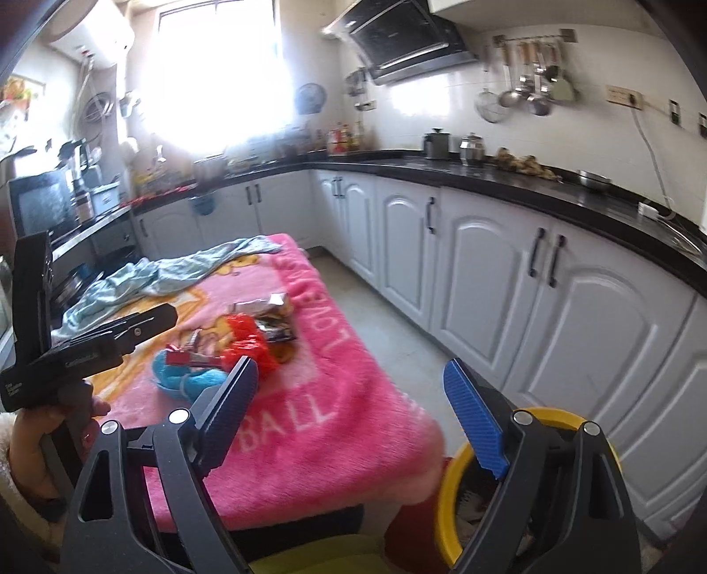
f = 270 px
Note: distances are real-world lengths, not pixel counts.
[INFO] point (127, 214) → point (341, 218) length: 4.6ft
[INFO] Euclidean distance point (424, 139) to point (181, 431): 4.9ft
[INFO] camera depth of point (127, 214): 4.0ft
